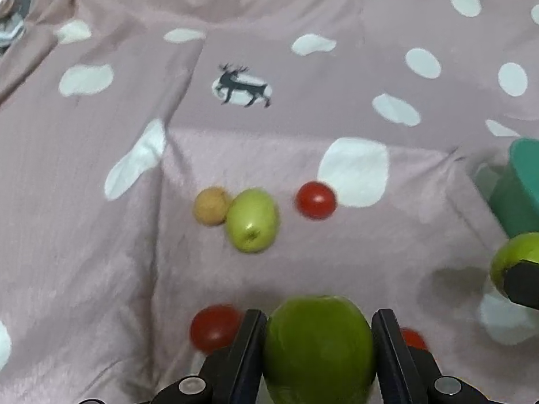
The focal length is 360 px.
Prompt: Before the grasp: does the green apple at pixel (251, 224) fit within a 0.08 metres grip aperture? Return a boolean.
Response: true

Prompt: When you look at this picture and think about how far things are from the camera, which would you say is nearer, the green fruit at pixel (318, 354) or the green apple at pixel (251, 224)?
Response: green fruit

